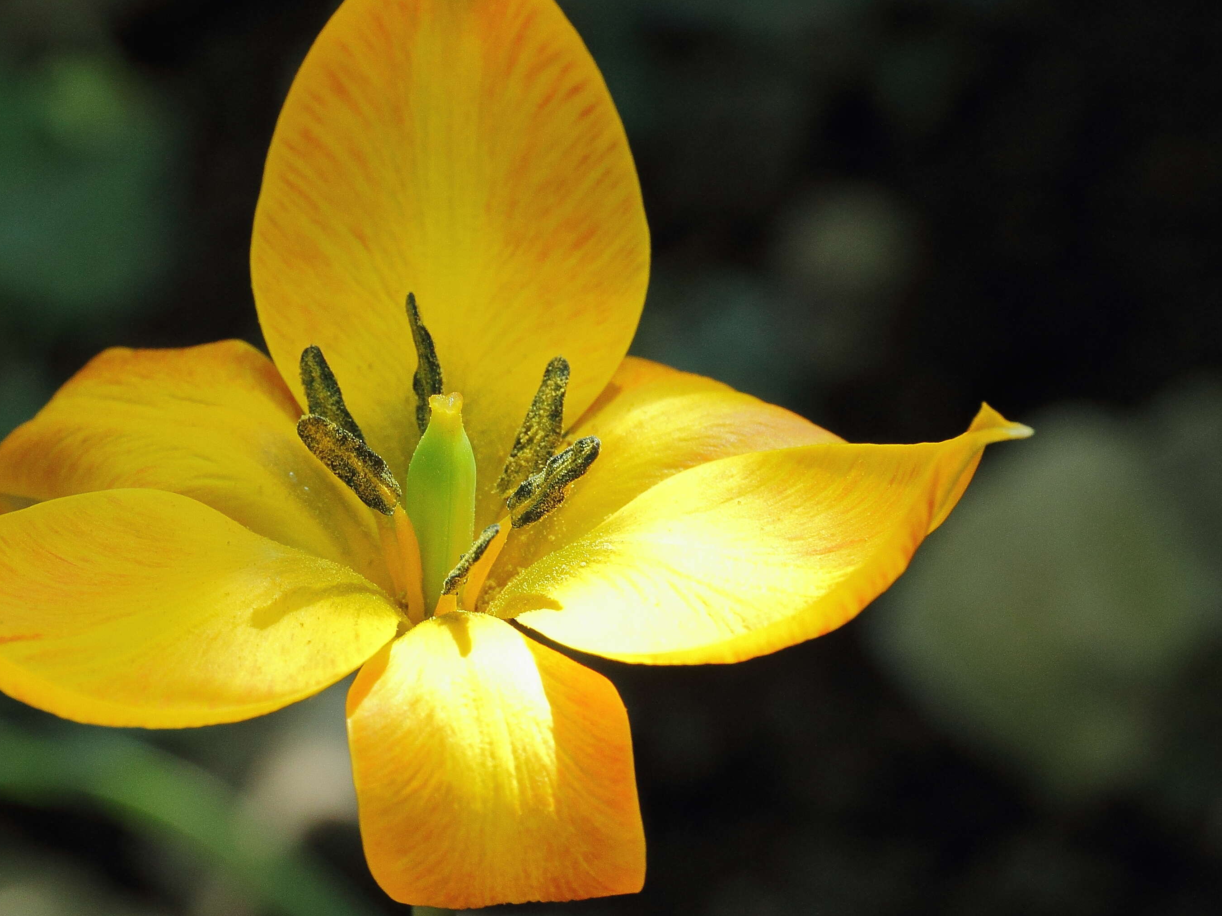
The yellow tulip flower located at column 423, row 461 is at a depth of 0.19 m.
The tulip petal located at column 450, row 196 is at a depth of 0.19 m.
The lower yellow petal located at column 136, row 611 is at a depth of 0.17 m.
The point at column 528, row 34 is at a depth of 0.19 m.
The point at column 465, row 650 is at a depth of 0.18 m.
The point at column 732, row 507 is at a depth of 0.18 m.
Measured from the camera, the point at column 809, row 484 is 0.18 m away.
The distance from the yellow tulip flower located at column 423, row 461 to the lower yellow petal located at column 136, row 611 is 0.03 m.
